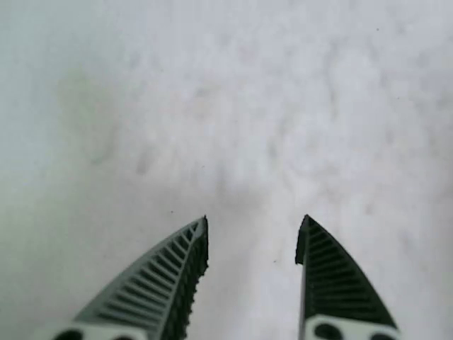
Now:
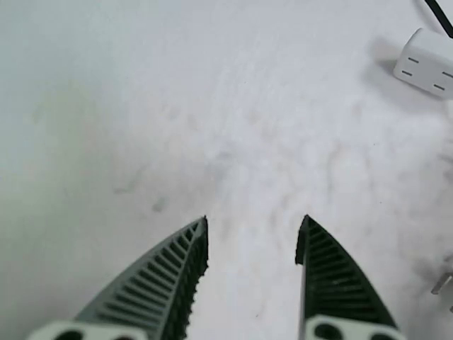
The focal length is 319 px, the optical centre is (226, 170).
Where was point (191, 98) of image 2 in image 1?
[149, 34]
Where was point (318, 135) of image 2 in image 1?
[307, 37]
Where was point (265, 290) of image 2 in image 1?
[279, 230]
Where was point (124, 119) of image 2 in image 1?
[82, 79]
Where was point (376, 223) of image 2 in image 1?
[398, 124]
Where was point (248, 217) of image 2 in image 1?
[244, 154]
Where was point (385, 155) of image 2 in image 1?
[395, 39]
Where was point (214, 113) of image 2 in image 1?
[180, 45]
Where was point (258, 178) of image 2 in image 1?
[246, 107]
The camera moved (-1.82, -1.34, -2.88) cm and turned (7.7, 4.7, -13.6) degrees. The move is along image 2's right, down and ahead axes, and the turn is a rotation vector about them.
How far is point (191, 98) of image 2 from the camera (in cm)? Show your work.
Same point in image 1: (149, 34)
Lens distortion: small
Corrected for the turn = (149, 34) rotated by (-7.7, -4.7, 13.6) degrees = (154, 63)
Disparity in x = 154 - 191 = -37 px
Pixels from centre = 154 - 226 = -72 px
Depth = (focal length * move right - pixels from centre * move ahead) / disparity = (319 * (-1.82) - (-72) * (-2.88)) / (-37) = (-580.58 - 207.36) / (-37) = -787.94 / (-37) = 21.3 cm
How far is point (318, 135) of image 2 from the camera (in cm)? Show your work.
Same point in image 1: (307, 37)
Lens distortion: small
Corrected for the turn = (307, 37) rotated by (-7.7, -4.7, 13.6) degrees = (299, 105)
Disparity in y = 105 - 135 = -30 px
Pixels from centre = 105 - 170 = -65 px
Depth = (focal length * move down - pixels from centre * move ahead) / disparity = (319 * (-1.34) - (-65) * (-2.88)) / (-30) = (-427.46 - 187.2) / (-30) = -614.66 / (-30) = 20.5 cm
